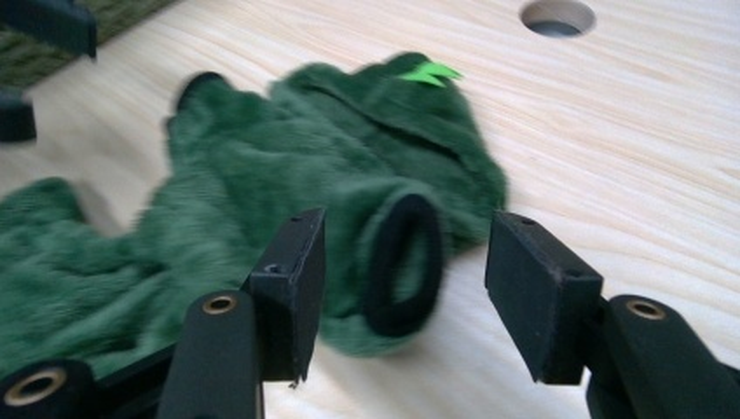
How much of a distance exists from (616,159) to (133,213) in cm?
26.0

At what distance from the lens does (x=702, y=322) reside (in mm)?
149

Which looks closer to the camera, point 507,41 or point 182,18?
point 507,41

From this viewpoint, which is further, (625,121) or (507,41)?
(507,41)

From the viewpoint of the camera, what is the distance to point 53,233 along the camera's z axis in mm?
175

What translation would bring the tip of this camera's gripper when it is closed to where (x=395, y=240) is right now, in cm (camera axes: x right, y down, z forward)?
(0.1, 0.5, 2.5)

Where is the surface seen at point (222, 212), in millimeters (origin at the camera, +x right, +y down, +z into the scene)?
(-63, 1, 162)

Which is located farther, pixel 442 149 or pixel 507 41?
pixel 507 41

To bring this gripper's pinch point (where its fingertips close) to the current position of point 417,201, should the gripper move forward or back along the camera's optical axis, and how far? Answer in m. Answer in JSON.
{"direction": "forward", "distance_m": 0.022}

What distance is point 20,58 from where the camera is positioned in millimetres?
271

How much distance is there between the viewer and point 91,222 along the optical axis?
209mm

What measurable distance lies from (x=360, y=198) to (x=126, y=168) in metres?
0.17

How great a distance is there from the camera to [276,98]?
200 millimetres

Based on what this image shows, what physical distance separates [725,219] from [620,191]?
0.140 feet

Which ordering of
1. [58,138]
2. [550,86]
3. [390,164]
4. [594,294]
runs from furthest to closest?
[58,138], [550,86], [390,164], [594,294]

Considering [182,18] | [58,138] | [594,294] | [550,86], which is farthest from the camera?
[182,18]

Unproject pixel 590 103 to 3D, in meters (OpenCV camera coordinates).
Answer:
(0.127, -0.061, 0.217)

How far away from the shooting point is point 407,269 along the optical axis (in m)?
0.14

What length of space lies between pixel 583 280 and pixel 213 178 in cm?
15.5

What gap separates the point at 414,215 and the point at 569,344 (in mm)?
71

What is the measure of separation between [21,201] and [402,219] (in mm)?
189

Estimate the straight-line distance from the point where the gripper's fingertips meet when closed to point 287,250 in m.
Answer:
0.04

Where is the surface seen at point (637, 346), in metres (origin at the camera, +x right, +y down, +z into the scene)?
(0.040, 0.021, 0.057)

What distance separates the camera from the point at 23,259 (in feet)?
0.56

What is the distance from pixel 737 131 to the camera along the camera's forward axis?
0.20 meters

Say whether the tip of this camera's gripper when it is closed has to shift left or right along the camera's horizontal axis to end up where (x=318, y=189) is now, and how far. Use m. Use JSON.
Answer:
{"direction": "left", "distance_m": 0.029}

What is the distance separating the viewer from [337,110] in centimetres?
19.5
